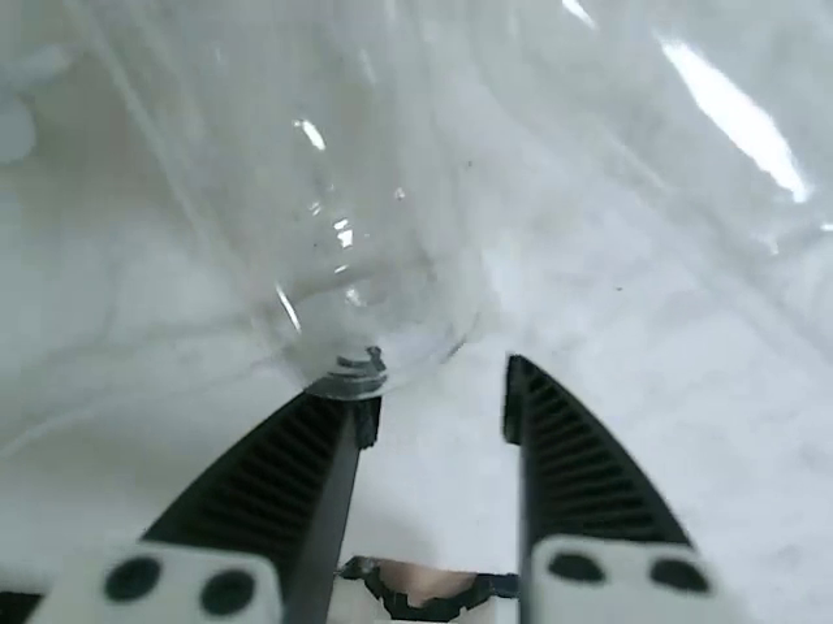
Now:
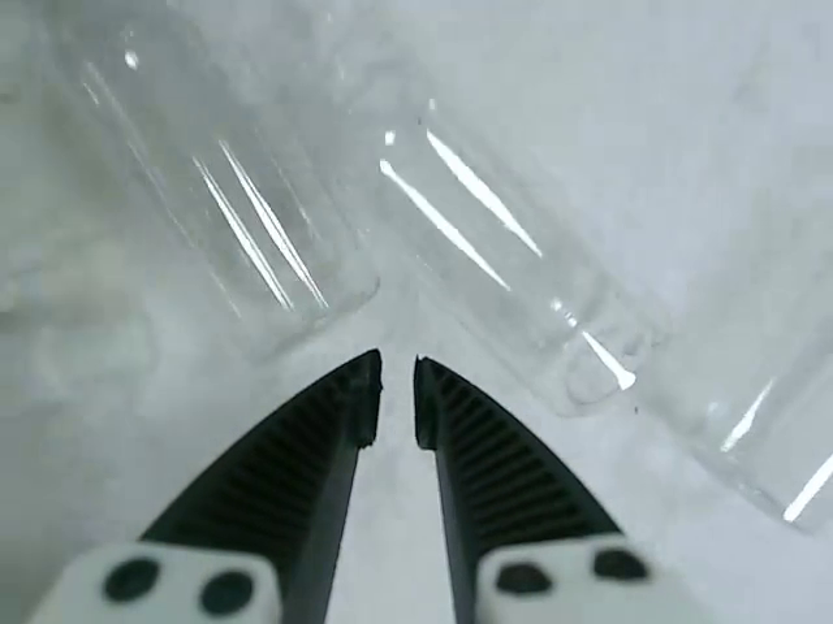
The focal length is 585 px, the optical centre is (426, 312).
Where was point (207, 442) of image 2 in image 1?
[313, 307]
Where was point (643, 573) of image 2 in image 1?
on the gripper
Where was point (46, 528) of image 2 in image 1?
[120, 401]
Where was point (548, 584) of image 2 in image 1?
on the gripper
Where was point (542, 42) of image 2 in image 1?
out of view
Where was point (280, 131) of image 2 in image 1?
out of view
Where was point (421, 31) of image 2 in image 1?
out of view
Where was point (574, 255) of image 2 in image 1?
out of view
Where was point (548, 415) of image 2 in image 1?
[807, 277]
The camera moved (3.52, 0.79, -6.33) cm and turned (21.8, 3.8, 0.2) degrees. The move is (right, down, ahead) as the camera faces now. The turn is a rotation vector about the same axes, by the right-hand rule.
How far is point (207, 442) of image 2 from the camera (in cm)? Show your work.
In image 1: (313, 307)
Lens distortion: small
With the camera's turn undone = (313, 307) rotated by (-21.8, -3.8, -0.2) degrees = (262, 543)
Parallax in y = 543 − 442 = 101 px
Pixels from centre = 543 − 312 = 231 px
Depth = (focal length × move down − pixels from centre × move ahead) / parallax = (585 × 0.79 − 231 × (-6.33)) / 101 = (462.15 − (-1462.23)) / 101 = 1924.38 / 101 = 19.1 cm
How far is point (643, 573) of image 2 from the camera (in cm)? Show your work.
In image 1: it moves with the camera, so can't triangulate
Depth ≈ 7.5 cm
